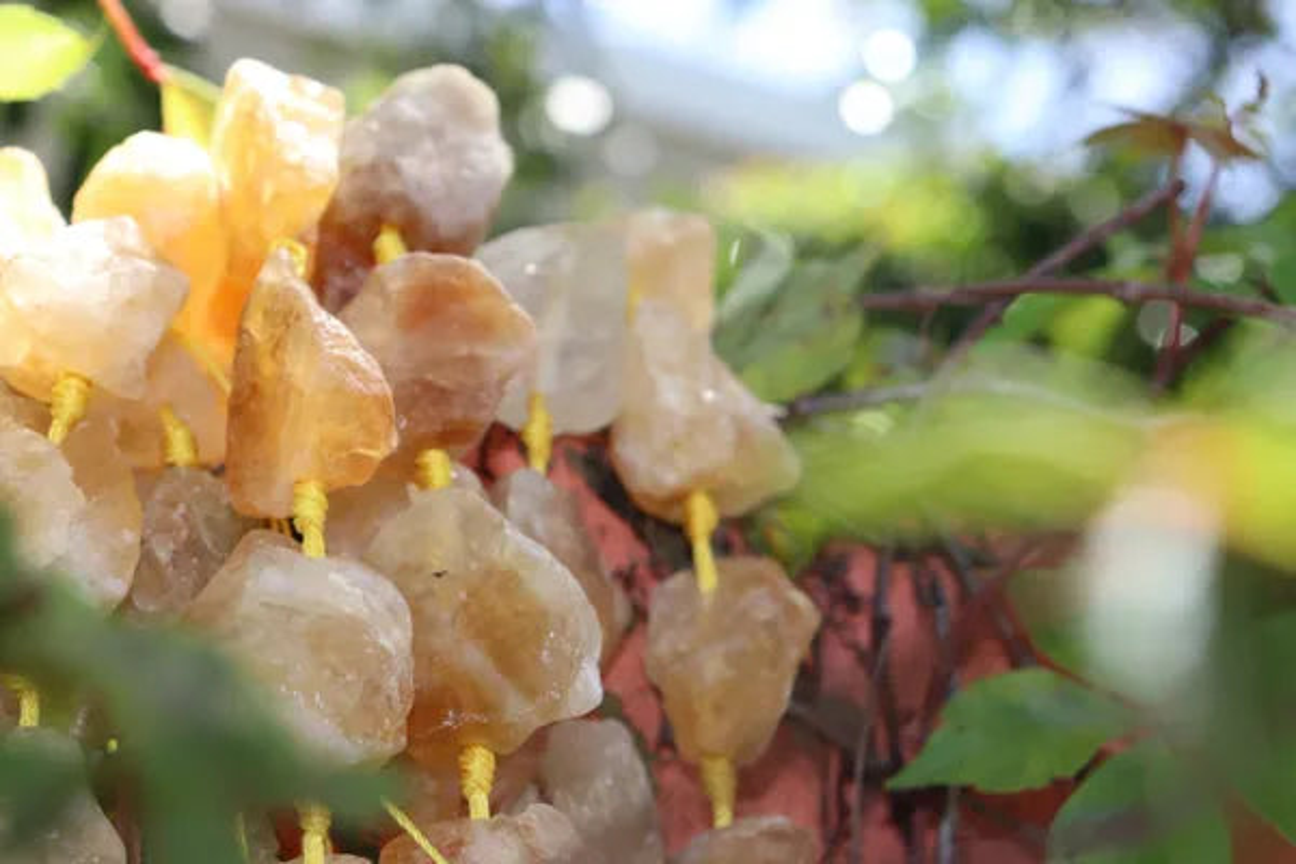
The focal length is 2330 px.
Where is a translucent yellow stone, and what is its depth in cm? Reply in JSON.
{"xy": [268, 169], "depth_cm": 28.5}
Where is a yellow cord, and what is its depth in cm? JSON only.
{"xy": [703, 538], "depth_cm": 31.0}
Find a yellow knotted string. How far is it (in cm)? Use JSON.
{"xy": [478, 778], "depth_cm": 26.2}
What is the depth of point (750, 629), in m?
0.300
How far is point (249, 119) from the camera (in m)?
0.289
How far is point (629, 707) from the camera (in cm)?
30.7
